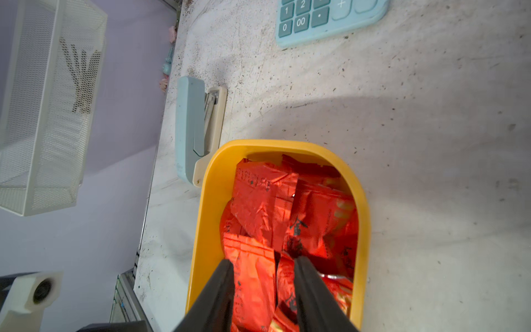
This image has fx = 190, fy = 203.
How big a vertical shift, in the end effector's frame, aims the gripper at the red sachet near (264, 184)? -> Up 0.7 centimeters
